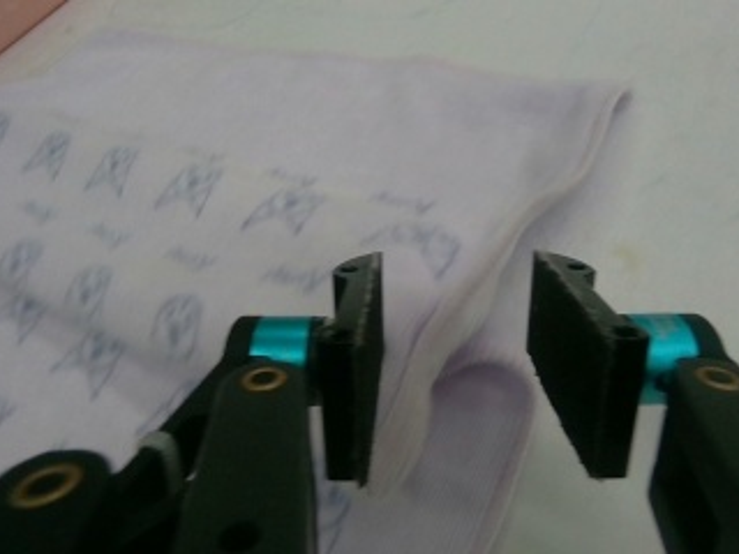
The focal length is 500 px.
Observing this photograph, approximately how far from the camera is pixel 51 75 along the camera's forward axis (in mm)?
341

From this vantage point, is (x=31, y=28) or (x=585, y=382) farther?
(x=31, y=28)

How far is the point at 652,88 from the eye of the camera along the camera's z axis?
18.5 cm

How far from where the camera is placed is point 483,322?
0.483 ft

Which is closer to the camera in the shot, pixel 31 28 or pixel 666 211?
pixel 666 211

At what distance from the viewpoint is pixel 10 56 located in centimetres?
38.6

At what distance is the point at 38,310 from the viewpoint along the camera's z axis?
0.703 ft

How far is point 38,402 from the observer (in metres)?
0.19

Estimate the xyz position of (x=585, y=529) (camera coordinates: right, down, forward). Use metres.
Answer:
(0.053, 0.061, 0.117)

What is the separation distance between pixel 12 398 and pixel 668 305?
0.23m

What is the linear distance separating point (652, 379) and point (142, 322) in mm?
163

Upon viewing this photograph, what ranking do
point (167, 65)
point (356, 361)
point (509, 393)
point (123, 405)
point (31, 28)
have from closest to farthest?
point (356, 361) → point (509, 393) → point (123, 405) → point (167, 65) → point (31, 28)

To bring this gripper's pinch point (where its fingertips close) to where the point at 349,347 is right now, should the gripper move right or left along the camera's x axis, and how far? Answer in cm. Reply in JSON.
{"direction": "left", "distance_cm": 2.0}

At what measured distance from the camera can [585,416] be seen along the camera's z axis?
7.7cm

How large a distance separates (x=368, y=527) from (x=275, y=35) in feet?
0.88

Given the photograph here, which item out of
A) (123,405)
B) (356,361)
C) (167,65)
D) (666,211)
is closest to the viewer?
(356,361)

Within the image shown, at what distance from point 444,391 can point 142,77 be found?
0.28m

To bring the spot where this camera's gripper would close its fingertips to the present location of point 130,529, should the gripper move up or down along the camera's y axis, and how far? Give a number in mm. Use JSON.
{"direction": "down", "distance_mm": 19}

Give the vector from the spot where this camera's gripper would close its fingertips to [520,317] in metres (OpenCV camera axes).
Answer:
(0.028, 0.004, 0.036)

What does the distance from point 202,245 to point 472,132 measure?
11.4 cm

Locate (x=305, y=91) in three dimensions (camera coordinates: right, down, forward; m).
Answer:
(-0.031, -0.092, 0.251)

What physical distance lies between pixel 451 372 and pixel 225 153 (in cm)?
16.1

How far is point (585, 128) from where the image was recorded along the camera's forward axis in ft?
0.59

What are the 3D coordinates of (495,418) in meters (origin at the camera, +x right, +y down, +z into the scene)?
(0.033, 0.037, 0.127)

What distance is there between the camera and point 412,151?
20.5cm

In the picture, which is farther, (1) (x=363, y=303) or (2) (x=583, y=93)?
(2) (x=583, y=93)

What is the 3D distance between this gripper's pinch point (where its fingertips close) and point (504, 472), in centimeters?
4.4
